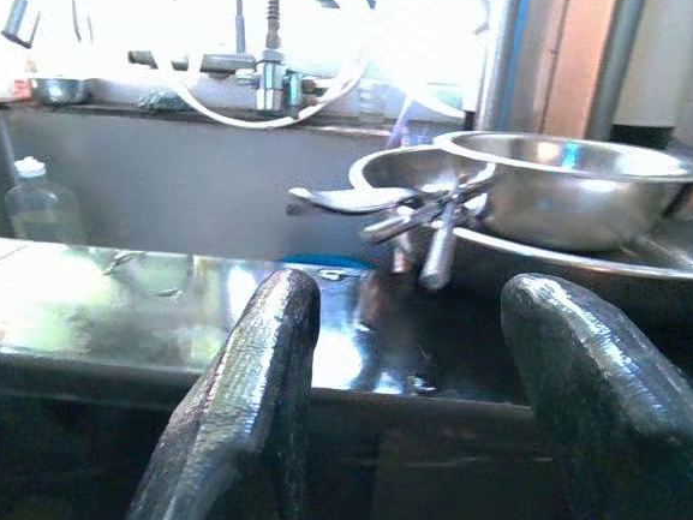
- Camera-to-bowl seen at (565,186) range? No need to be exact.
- about 19 cm
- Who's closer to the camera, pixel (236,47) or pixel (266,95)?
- pixel (266,95)
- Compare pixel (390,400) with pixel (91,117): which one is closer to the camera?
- pixel (390,400)
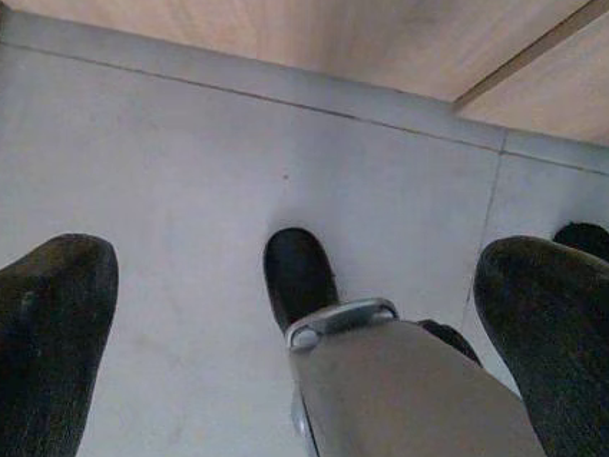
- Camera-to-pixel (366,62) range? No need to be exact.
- about 53 cm
